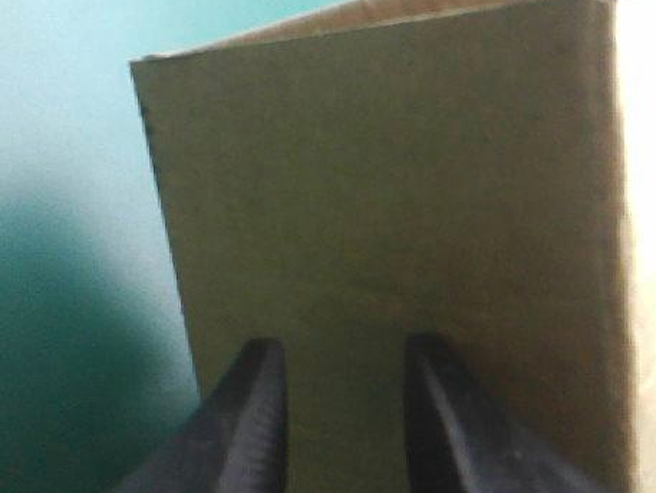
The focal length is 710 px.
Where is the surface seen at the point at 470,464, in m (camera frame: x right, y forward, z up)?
(0.016, 0.079, -0.024)

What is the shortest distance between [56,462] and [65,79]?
0.204 meters

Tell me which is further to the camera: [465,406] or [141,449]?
[141,449]

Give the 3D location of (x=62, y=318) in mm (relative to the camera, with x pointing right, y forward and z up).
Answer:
(-130, 354, -35)

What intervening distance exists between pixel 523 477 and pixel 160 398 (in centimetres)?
34.0

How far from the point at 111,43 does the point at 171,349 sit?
7.57 inches

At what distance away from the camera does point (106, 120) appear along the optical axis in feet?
1.370

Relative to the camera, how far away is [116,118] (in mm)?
425

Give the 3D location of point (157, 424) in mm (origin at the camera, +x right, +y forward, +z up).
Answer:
(-90, 386, -94)

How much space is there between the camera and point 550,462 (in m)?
0.080

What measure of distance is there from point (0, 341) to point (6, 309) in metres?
0.015

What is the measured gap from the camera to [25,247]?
0.347 metres

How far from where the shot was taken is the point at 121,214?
15.97 inches

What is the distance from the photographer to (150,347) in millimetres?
398

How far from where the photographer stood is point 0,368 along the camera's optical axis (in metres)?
0.320

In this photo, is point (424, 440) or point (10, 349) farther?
point (10, 349)

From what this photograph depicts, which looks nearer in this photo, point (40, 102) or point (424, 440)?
point (424, 440)

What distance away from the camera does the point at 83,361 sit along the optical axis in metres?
0.358

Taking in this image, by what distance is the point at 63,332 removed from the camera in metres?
0.353

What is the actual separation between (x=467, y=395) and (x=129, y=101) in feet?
1.268
